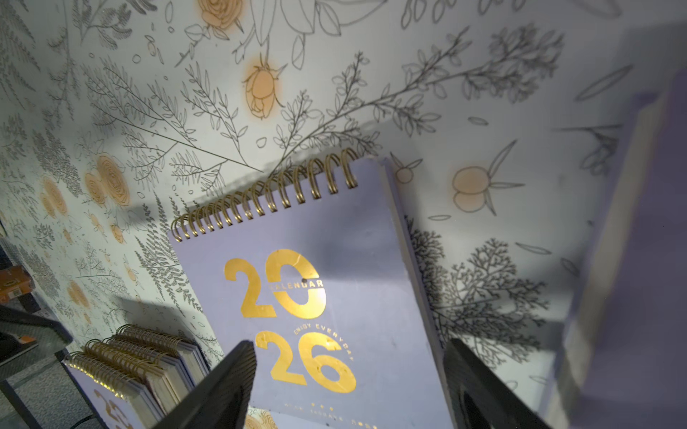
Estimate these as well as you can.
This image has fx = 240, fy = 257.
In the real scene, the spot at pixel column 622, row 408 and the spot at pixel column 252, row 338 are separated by 16.2 cm, point to point.
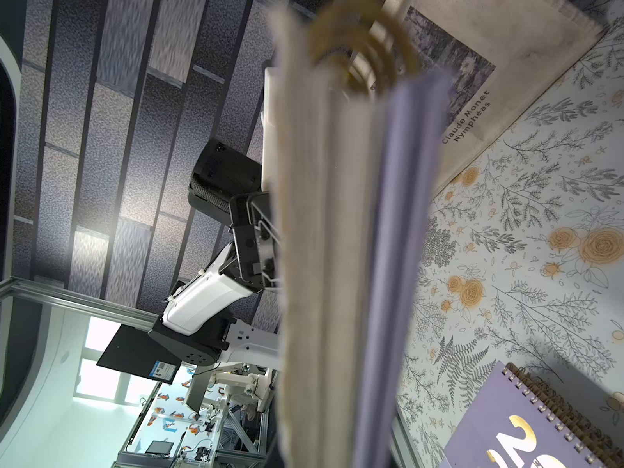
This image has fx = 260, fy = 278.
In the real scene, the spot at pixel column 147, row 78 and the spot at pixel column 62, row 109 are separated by 20.4 cm, point to point.
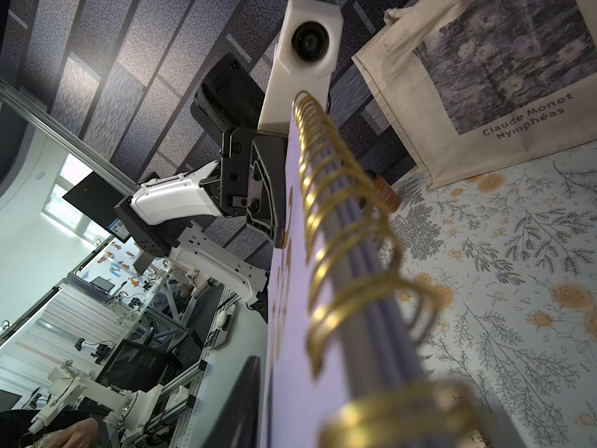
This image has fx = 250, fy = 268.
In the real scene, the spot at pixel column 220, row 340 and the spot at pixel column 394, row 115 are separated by 82.2 cm, point to point.
